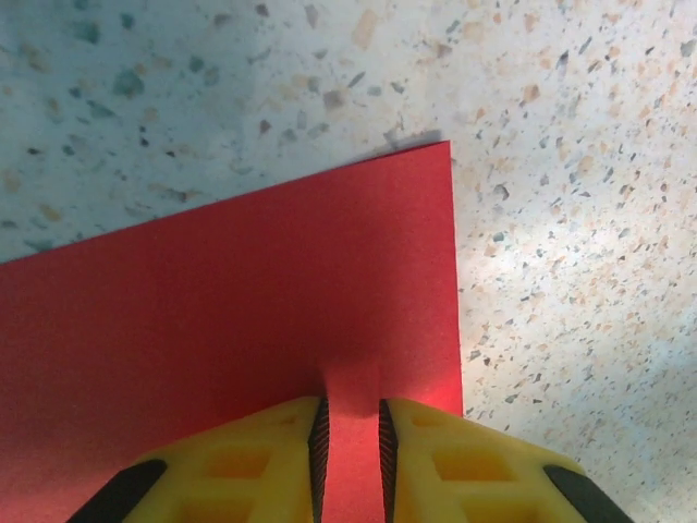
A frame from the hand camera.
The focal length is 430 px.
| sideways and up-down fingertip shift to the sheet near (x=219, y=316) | 23 mm left / 31 mm up |
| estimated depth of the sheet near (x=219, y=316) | 73 mm |
